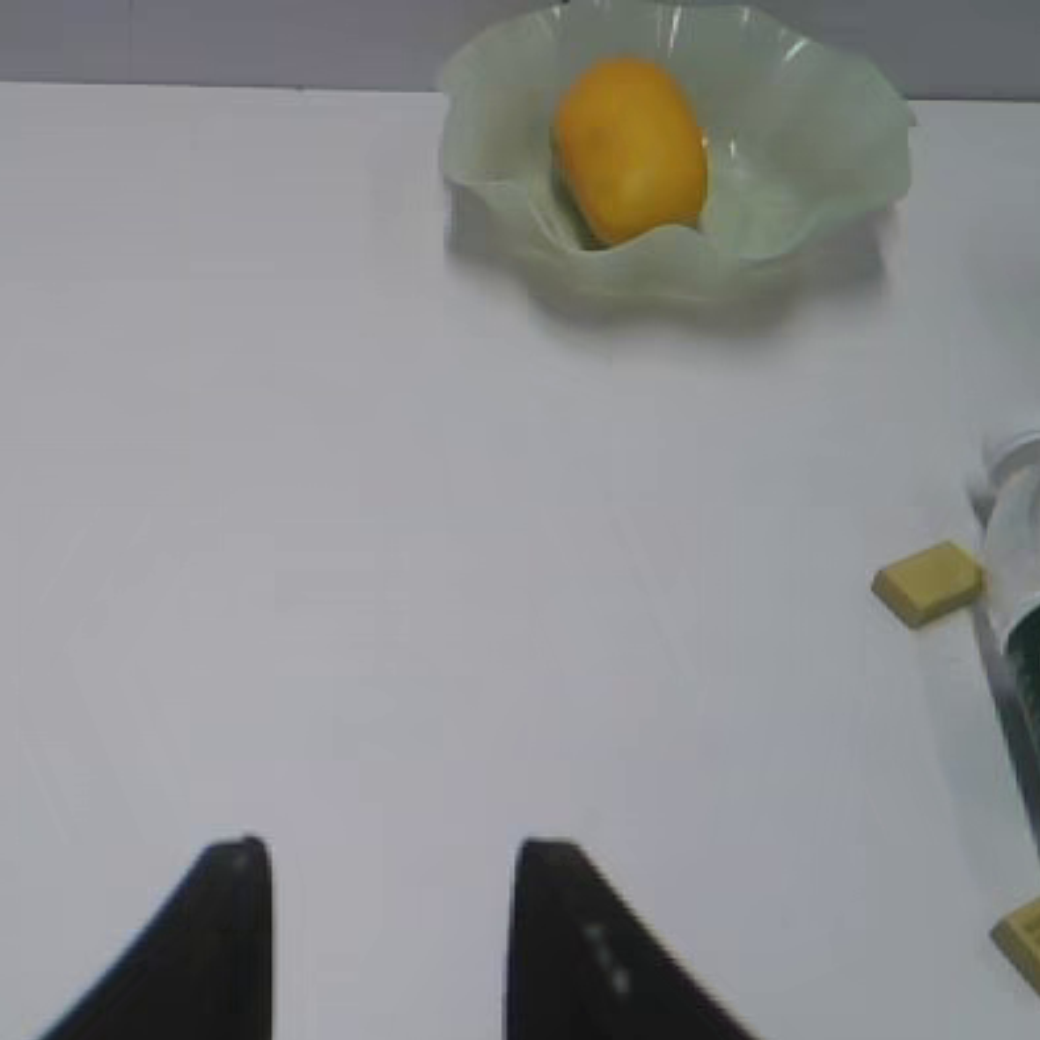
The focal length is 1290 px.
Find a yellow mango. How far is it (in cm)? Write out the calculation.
Position in the image: (626, 130)
Edge pixels: (557, 166), (697, 128)
Apparent size = sqrt((697 - 557)^2 + (166 - 128)^2) = 145 px
Real size ≈ 6.4 cm
Distance from the camera = focal length * real size / apparent size = 1290 * 6.4 / 145 = 56.9 cm
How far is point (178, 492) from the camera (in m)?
0.488
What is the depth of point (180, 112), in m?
0.668
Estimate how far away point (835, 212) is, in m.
0.546
